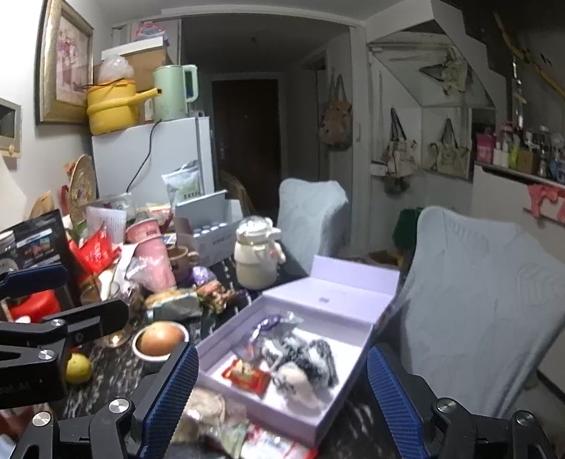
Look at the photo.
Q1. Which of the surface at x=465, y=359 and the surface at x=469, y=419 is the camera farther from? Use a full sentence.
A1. Between the surface at x=465, y=359 and the surface at x=469, y=419, the one lying at greater depth is the surface at x=465, y=359.

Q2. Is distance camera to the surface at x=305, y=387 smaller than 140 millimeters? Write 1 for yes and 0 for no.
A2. 0

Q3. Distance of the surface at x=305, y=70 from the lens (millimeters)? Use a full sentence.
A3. The surface at x=305, y=70 lies at roughly 3173 millimeters from the camera.

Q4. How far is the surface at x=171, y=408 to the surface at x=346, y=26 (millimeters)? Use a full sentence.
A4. Measured in 3D, the distance from the surface at x=171, y=408 to the surface at x=346, y=26 is 2384 millimeters.

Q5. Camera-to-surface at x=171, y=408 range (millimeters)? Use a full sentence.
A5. The distance between the lens and the surface at x=171, y=408 is 78 millimeters.

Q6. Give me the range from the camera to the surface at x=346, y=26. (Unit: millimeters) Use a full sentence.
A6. From the viewpoint of this photo, the surface at x=346, y=26 is 1773 millimeters away.

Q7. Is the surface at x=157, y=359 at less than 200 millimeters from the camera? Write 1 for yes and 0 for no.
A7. 0

